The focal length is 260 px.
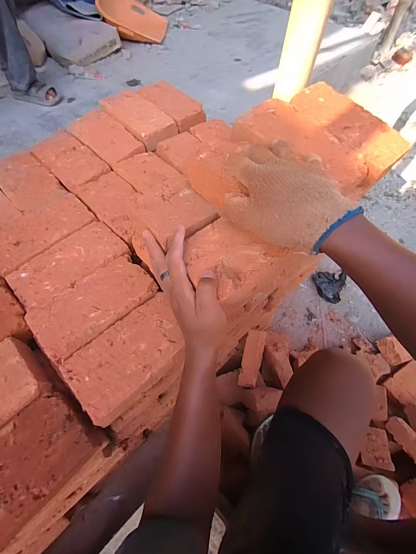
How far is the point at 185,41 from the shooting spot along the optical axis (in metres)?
1.553

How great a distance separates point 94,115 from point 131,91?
0.431 ft

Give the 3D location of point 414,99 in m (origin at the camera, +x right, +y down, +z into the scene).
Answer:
(1.176, -1.010, 1.484)

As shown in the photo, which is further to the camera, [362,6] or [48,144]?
[362,6]

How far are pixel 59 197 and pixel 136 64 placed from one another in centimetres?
134.2

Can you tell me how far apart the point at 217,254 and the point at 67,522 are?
0.722 meters

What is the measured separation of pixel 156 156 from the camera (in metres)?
0.606

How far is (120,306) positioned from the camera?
415 mm

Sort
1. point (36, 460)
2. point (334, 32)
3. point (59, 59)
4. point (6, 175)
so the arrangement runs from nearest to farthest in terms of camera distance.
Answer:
point (36, 460)
point (6, 175)
point (59, 59)
point (334, 32)

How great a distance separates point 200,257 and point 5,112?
4.738 ft

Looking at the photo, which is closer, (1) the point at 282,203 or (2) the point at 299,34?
(1) the point at 282,203

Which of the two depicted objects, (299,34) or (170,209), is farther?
(299,34)

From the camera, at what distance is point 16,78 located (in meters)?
1.161

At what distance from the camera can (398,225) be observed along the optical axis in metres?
1.386

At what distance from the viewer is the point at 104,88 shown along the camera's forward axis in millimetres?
1319

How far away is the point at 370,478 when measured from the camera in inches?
28.61

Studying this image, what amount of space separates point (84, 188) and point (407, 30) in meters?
2.281

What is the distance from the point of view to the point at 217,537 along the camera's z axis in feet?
1.668

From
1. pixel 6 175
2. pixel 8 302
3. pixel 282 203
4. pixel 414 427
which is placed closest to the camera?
pixel 282 203

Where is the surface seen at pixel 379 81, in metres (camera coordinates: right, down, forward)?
(1.059, -1.212, 1.610)

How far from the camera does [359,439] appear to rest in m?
0.471

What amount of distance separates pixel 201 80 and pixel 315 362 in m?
1.506

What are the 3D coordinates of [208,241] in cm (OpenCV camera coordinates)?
(0.0, -4.7, 35.1)
